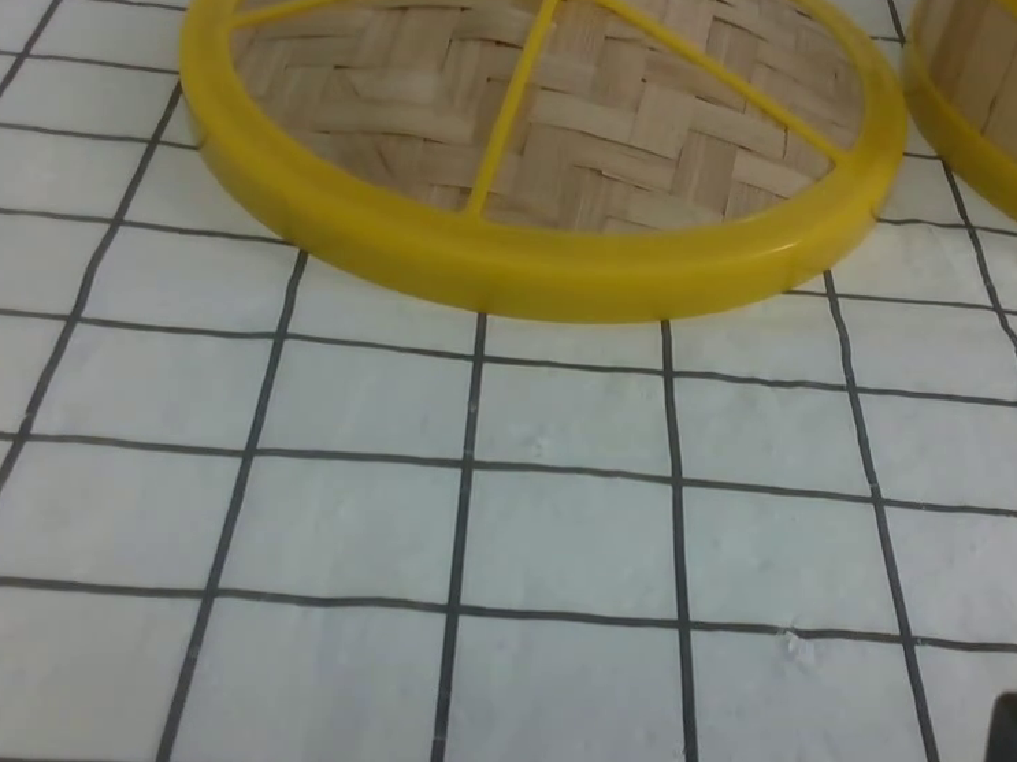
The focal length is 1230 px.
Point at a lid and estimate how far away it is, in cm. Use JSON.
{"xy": [541, 115], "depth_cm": 33.2}
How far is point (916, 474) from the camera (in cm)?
29.8
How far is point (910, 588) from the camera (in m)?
0.272
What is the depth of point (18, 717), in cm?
22.2
